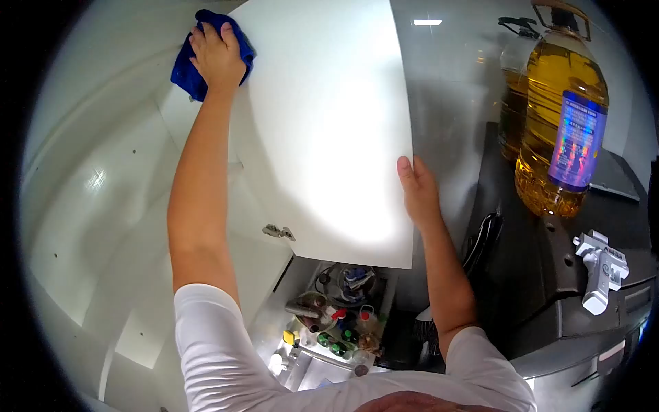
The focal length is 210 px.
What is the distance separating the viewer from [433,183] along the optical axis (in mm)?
356

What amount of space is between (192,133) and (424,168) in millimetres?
387

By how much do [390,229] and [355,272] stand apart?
84.6 centimetres

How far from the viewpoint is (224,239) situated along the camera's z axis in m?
0.252

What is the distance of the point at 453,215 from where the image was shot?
815 millimetres

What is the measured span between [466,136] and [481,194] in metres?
0.245

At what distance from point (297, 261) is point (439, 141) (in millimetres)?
978

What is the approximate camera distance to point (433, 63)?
0.530m

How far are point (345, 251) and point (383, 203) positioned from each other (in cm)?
19.5

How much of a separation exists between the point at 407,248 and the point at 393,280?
2.963ft

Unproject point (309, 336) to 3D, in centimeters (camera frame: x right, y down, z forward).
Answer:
(-21.3, 81.5, 114.3)

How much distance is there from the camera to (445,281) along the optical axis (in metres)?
0.338

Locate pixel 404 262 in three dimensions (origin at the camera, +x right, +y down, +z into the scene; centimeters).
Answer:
(16.4, 14.7, 53.8)

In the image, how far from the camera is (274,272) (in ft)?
2.054

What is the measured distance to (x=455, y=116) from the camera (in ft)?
1.886

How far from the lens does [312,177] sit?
0.434 metres

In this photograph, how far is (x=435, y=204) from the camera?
0.349 meters

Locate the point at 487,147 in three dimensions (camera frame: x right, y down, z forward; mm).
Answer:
(498, -209, 585)
